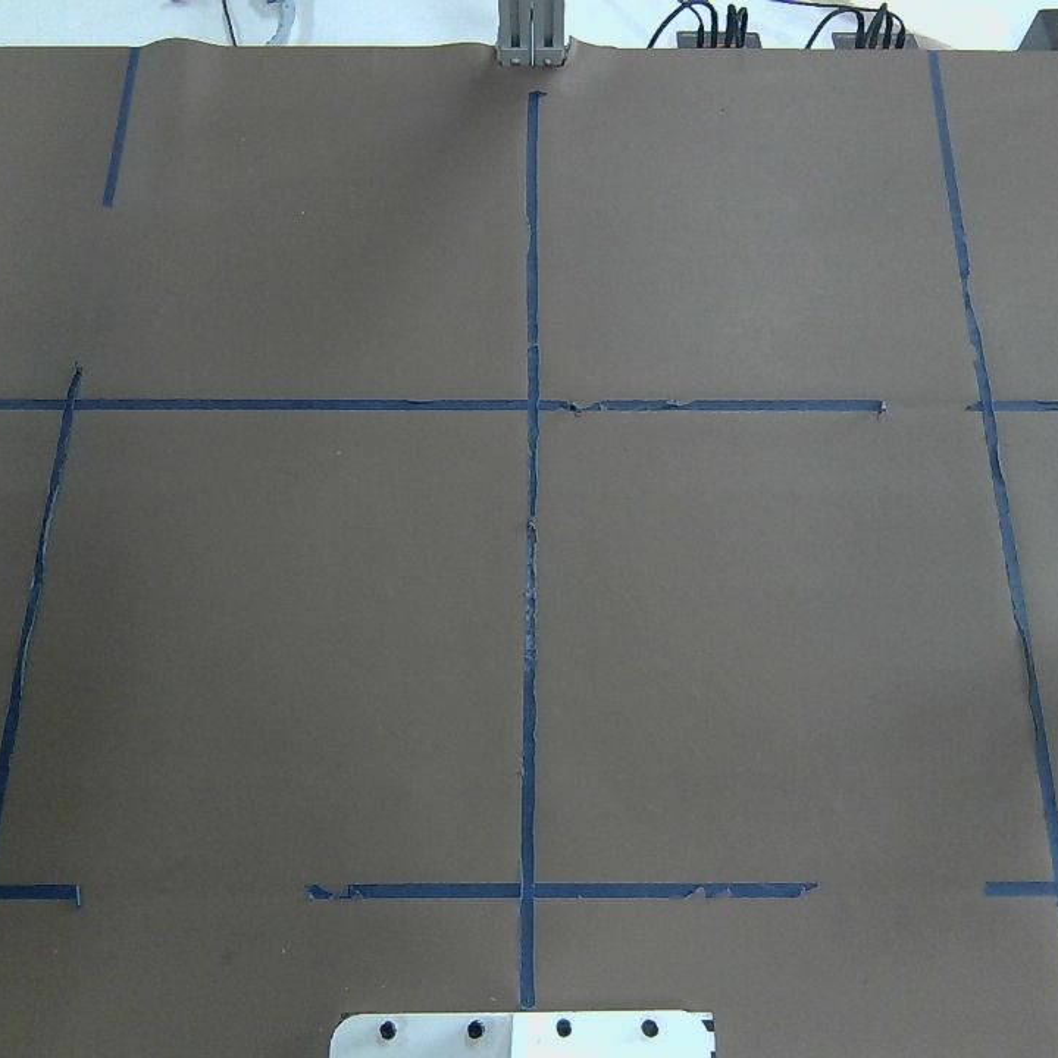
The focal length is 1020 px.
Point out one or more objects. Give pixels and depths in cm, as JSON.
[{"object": "aluminium frame post", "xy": [531, 33], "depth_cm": 99.2}]
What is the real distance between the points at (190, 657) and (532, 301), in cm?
42.9
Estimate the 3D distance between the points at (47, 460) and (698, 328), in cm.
58.1
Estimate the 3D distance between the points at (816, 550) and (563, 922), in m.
0.36
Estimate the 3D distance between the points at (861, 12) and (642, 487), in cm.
64.3
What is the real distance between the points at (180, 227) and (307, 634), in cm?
42.1
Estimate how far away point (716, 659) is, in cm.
81.8
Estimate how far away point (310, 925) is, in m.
0.74
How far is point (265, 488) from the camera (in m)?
0.87
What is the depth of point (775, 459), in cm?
87.9
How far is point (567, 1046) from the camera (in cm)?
70.6
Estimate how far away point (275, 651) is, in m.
0.82
